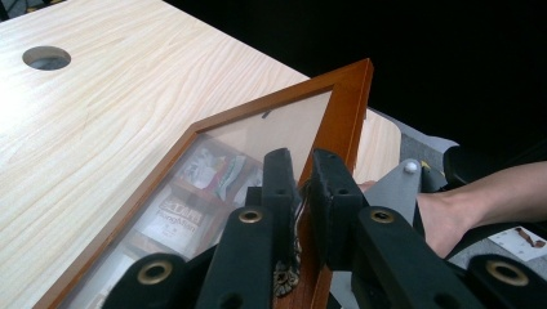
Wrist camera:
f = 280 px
[INFO] lid visible: yes
[INFO] range to the spot at 168,70: 42.2 centimeters
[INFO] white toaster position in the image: white toaster not visible
[INFO] measured depth of the spot at 521,250: 143.5 centimeters
